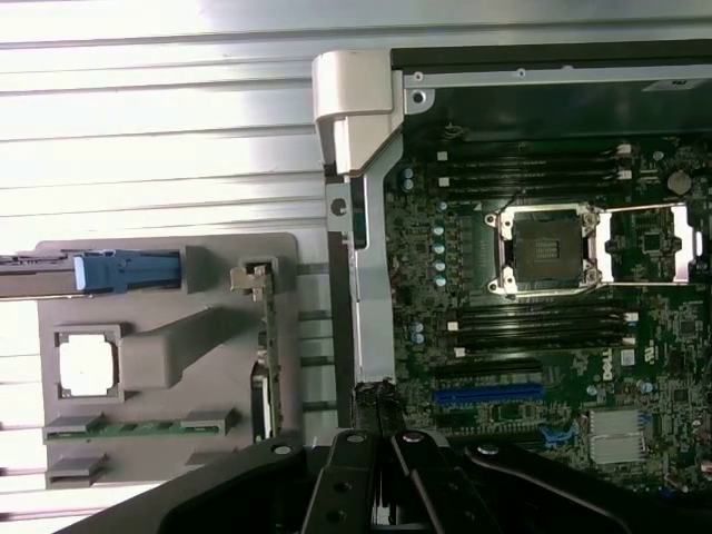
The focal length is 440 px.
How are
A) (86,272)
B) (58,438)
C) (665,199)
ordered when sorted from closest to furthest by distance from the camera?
(86,272) < (58,438) < (665,199)

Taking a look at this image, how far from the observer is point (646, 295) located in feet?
1.20

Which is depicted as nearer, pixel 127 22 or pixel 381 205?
pixel 381 205

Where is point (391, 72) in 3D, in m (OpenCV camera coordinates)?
(0.017, -0.094, 0.206)

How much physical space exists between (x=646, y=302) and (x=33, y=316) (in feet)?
1.71

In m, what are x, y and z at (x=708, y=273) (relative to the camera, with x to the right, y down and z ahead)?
(0.298, 0.001, 0.366)

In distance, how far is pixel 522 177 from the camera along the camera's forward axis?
1.172 feet

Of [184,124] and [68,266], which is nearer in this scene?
[68,266]

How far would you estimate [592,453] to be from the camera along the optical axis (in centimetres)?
36.4

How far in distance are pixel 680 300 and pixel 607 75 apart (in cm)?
25.0

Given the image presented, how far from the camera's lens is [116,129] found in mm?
364

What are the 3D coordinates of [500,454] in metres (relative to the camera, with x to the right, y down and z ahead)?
(0.033, 0.042, 0.100)

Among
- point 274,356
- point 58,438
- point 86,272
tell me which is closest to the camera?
point 86,272

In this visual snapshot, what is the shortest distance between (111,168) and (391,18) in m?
0.27

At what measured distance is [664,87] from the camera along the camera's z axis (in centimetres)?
24.9

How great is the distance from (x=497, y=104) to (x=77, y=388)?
14.75 inches

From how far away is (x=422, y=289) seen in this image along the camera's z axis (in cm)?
36.0

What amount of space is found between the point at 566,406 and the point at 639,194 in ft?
0.62

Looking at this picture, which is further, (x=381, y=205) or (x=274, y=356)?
(x=274, y=356)

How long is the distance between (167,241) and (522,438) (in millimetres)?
341

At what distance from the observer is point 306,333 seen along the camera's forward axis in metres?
0.38

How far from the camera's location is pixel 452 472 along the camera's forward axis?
0.09m

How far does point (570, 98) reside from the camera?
24.3 cm
